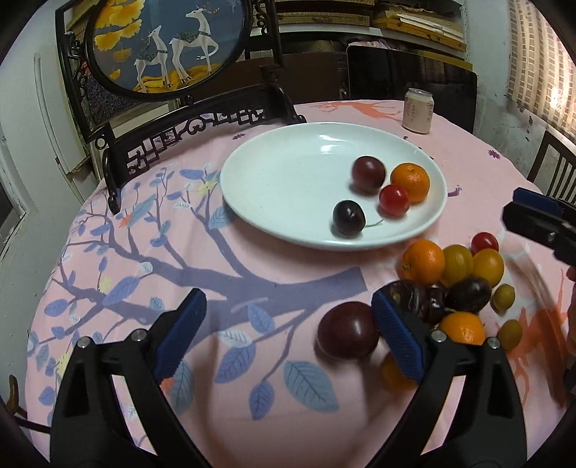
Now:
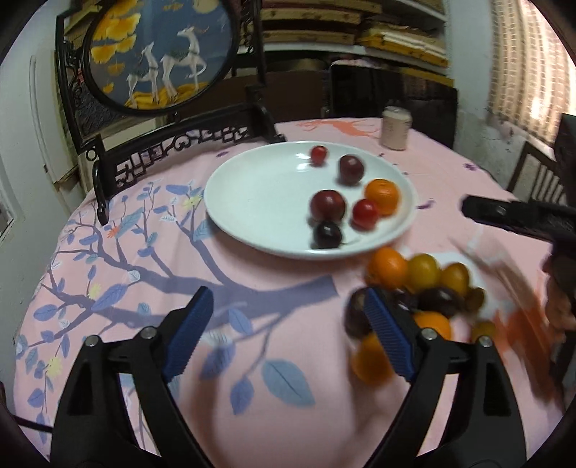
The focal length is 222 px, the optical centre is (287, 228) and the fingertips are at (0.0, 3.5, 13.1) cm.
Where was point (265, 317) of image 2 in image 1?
[288, 313]
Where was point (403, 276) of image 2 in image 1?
[441, 270]
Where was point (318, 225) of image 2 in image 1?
[344, 213]
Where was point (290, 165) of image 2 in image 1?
[312, 146]
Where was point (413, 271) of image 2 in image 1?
[449, 265]
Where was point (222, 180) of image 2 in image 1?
[239, 164]
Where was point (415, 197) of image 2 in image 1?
[445, 183]
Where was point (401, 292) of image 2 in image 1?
[436, 287]
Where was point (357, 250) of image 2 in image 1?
[387, 240]
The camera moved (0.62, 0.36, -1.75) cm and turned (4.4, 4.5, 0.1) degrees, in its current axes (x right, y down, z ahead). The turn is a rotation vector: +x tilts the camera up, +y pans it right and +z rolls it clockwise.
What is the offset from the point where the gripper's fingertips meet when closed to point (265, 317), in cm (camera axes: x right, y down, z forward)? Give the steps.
Match in image 1: (288, 313)
Lens distortion: small
Without the rotation = (288, 313) rotated by (-4.4, -4.5, -0.1) degrees = (270, 333)
Shift in y = 333 − 317 = 16 px
Pixels from centre = 333 − 228 = 105 px
Depth = (focal length × move down − pixels from centre × move ahead) / shift = (222 × 0.36 − 105 × (-1.75)) / 16 = (79.92 − (-183.75)) / 16 = 263.67 / 16 = 16.5 cm
Right of the camera ≈ -1.8 cm
Down from the camera ≈ 7.0 cm
From the fingertips = (right, down, depth) − fingertips = (-1.8, 7.0, 16.5) − (0.0, 3.5, 13.1) = (-1.8, 3.5, 3.4) cm
Is that point where the fingertips would close? no
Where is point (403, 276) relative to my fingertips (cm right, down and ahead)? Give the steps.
Match in image 1: (441, 270)
Lens distortion: too large to triangulate
Depth ≈ 15.7 cm
Right of the camera ≈ 9.3 cm
Down from the camera ≈ 3.9 cm
From the fingertips = (right, down, depth) − fingertips = (9.3, 3.9, 15.7) − (0.0, 3.5, 13.1) = (9.3, 0.4, 2.6) cm
Is that point where the fingertips would close? no
